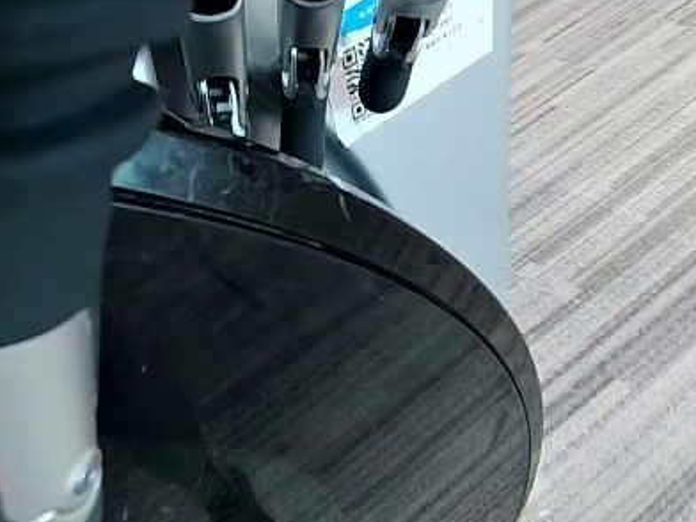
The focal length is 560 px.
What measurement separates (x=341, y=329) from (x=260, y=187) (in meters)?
0.053

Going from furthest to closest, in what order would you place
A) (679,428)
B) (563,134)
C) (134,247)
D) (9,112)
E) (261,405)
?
(563,134) → (679,428) → (261,405) → (134,247) → (9,112)

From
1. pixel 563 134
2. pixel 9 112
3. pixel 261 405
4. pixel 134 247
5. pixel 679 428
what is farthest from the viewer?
pixel 563 134

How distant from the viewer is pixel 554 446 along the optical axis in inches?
25.96

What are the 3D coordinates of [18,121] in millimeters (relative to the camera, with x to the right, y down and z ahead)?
(-29, -12, 46)

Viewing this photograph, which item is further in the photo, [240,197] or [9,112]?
[240,197]

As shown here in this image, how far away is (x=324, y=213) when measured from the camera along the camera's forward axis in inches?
5.62

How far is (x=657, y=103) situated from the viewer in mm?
1055

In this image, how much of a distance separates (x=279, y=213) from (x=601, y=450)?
0.624m

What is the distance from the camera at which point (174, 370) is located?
14.5cm

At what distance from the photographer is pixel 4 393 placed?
0.209 feet

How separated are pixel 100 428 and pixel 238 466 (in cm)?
5.2

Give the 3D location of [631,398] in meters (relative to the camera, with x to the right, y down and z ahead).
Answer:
(0.310, 0.154, 0.686)

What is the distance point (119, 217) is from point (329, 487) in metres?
0.145

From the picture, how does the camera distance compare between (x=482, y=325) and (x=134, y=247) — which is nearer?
(x=134, y=247)

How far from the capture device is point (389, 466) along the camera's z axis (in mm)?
228

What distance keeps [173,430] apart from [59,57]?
0.433 ft

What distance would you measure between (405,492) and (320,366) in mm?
112

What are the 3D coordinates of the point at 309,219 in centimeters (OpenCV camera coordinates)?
(-1.0, -1.0, 14.0)

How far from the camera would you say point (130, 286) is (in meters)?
0.122

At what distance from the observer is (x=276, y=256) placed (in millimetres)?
137

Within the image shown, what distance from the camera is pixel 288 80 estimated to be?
162 millimetres
